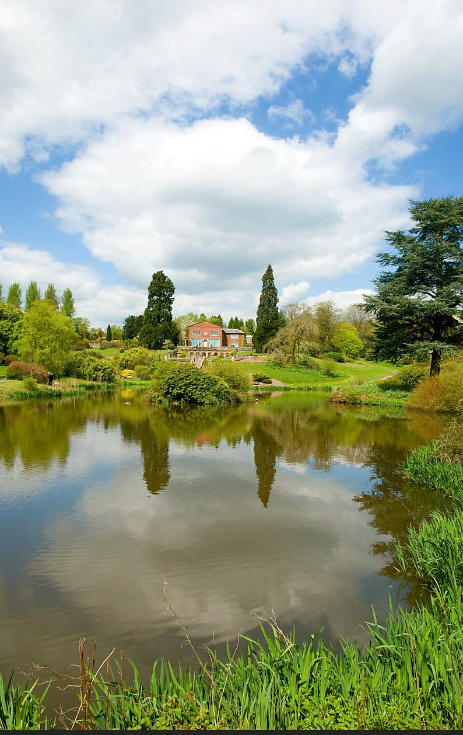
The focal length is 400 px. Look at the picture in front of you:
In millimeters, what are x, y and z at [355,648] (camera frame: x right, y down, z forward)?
(998, 2257, 3239)

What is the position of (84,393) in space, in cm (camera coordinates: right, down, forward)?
(-1251, 219, 3424)

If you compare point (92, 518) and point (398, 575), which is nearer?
point (398, 575)

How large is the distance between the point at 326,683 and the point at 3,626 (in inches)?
133

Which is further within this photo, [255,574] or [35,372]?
[35,372]

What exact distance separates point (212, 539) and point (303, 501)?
8.73 ft

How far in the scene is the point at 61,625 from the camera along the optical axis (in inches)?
167

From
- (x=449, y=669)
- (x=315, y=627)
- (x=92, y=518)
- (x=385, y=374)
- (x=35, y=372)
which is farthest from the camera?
(x=385, y=374)

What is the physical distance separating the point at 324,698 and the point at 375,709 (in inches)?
12.8

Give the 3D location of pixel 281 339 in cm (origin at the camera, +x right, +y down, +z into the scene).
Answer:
(674, -374, 5337)

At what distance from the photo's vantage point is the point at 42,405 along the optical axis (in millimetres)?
25785

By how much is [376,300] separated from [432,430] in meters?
12.9

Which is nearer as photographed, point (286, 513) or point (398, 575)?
point (398, 575)

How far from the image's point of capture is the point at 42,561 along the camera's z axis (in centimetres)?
561

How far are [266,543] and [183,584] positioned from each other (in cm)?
169

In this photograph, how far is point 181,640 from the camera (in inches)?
160

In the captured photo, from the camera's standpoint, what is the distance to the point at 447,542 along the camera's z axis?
200 inches

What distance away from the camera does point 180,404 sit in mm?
27669

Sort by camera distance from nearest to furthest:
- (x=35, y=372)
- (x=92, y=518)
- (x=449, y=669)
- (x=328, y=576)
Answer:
(x=449, y=669), (x=328, y=576), (x=92, y=518), (x=35, y=372)

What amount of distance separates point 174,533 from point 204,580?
1569 millimetres

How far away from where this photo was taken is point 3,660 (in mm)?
3719

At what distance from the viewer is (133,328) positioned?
239ft

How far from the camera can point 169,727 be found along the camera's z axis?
7.64 ft
